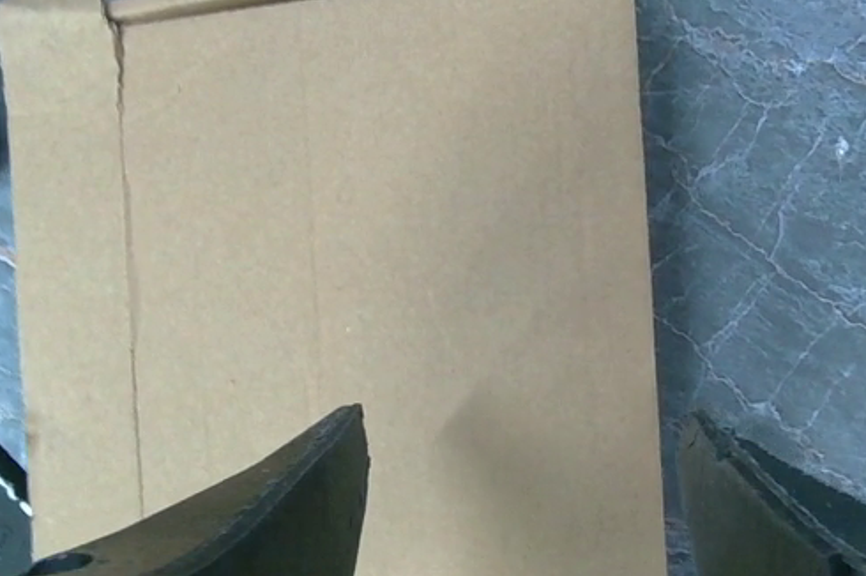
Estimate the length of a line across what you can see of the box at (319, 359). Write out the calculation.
Physical size ≈ 16.0 cm
Edges: (22, 378), (652, 338)
Size in the image = sqrt((652 - 22)^2 + (378 - 338)^2) = 631 px
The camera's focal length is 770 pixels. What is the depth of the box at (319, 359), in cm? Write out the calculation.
Distance = focal length * physical size / size in the image = 770 * 16.0 / 631 = 19.5 cm
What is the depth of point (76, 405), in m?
0.194
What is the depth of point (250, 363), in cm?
18.7
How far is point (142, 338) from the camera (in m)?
0.192
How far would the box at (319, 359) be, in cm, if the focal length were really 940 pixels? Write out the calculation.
Distance = focal length * physical size / size in the image = 940 * 16.0 / 631 = 23.8 cm
